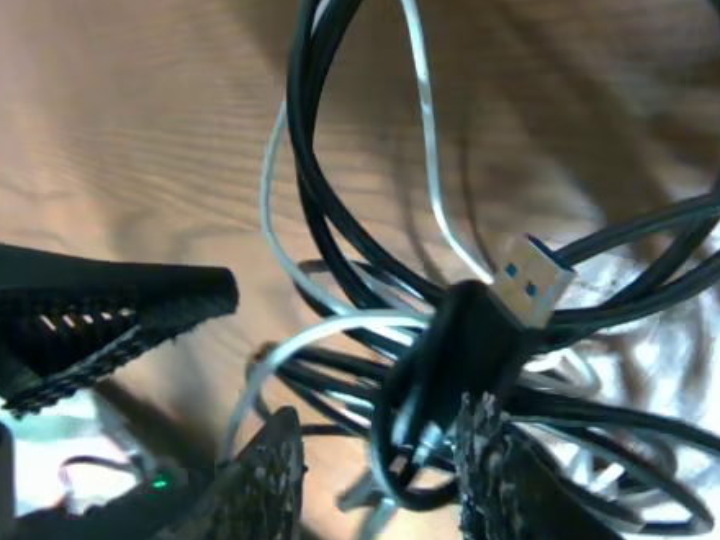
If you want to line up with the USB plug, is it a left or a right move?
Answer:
right
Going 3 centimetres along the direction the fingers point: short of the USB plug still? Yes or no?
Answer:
no
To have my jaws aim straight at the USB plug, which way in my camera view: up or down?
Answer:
up
